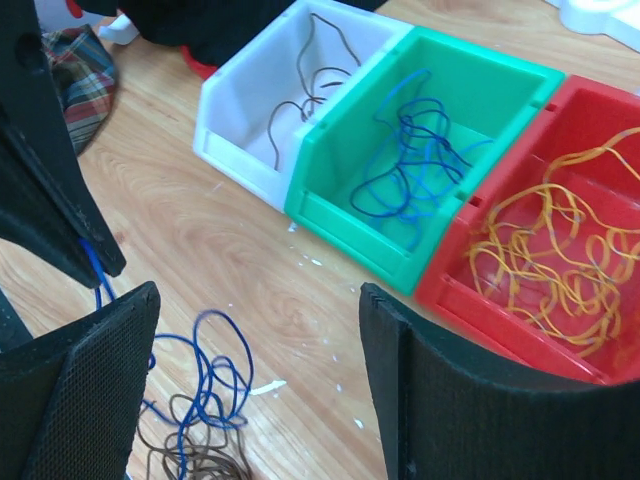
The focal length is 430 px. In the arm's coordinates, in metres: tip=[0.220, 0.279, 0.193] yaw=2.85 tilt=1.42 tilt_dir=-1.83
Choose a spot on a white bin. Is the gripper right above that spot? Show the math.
White bin: pixel (255, 82)
Going straight down, the gripper lands at: (328, 399)
Offset right in the image ≈ -0.045 m
Offset up in the image ≈ 0.275 m
Image right, in the arm's axes = (cos(yaw), sin(yaw)) = (cos(2.85), sin(2.85)) = (-0.958, 0.287)
Image up, in the arm's axes = (-sin(yaw), cos(yaw)) = (-0.287, -0.958)
Move = offset right * image right + offset up * image up = -0.045 * (-0.958, 0.287) + 0.275 * (-0.287, -0.958) = (-0.036, -0.276) m
Target = tip + move = (0.220, 0.279) + (-0.036, -0.276) = (0.184, 0.003) m
Distance to move = sqrt((-0.036)^2 + (-0.276)^2) = 0.278 m
Lined up (within 0.02 m)? 0.278 >= 0.02, so no
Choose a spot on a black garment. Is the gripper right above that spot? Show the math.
Black garment: pixel (211, 25)
Going straight down, the gripper lands at: (328, 399)
Offset right in the image ≈ -0.106 m
Offset up in the image ≈ 0.413 m
Image right, in the arm's axes = (cos(yaw), sin(yaw)) = (cos(2.85), sin(2.85)) = (-0.958, 0.287)
Image up, in the arm's axes = (-sin(yaw), cos(yaw)) = (-0.287, -0.958)
Move = offset right * image right + offset up * image up = -0.106 * (-0.958, 0.287) + 0.413 * (-0.287, -0.958) = (-0.017, -0.426) m
Target = tip + move = (0.220, 0.279) + (-0.017, -0.426) = (0.203, -0.147) m
Distance to move = sqrt((-0.017)^2 + (-0.426)^2) = 0.426 m
Lined up (within 0.02 m)? 0.426 >= 0.02, so no
